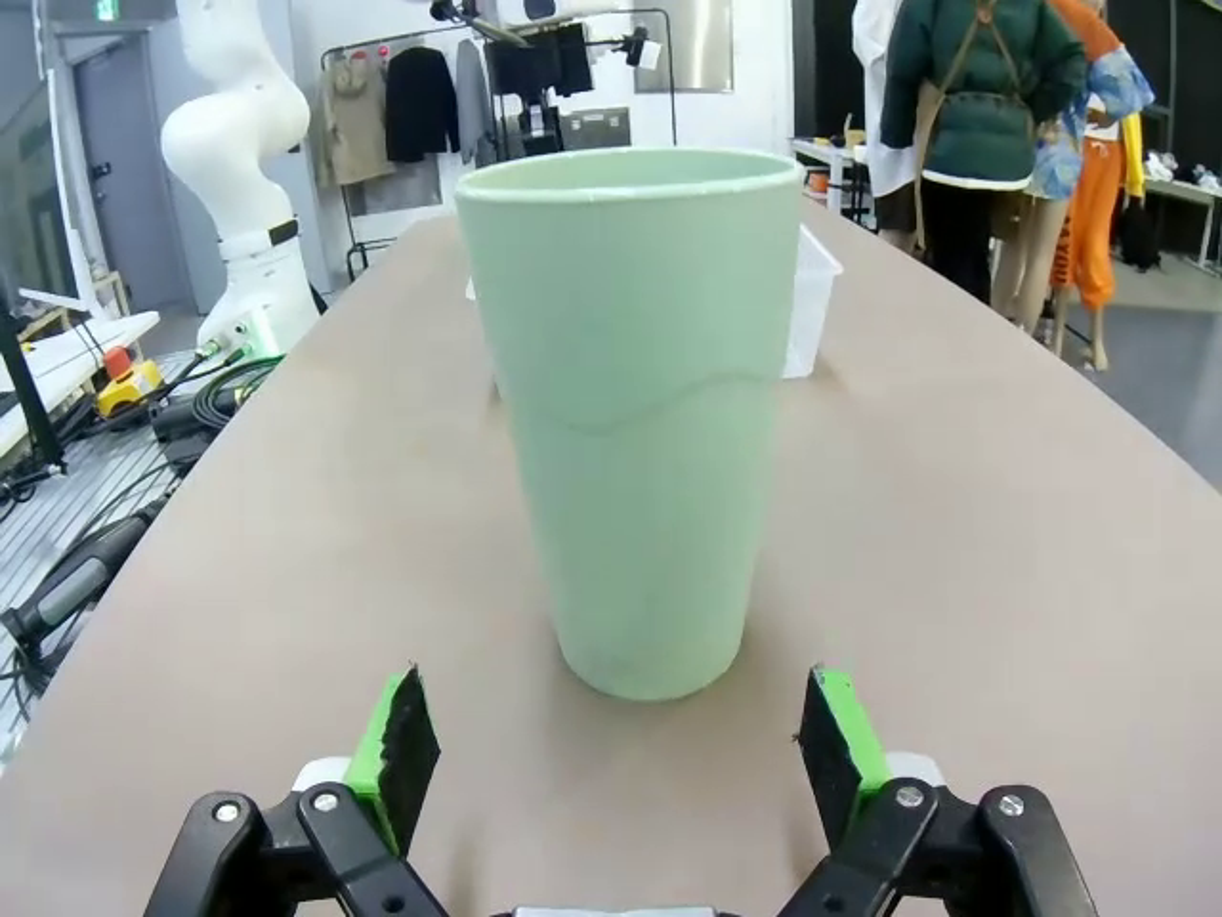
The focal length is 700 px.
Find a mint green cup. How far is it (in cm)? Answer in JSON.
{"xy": [634, 268], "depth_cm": 13.1}
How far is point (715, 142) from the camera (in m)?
3.668
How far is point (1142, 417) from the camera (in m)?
2.030
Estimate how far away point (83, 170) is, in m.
3.129
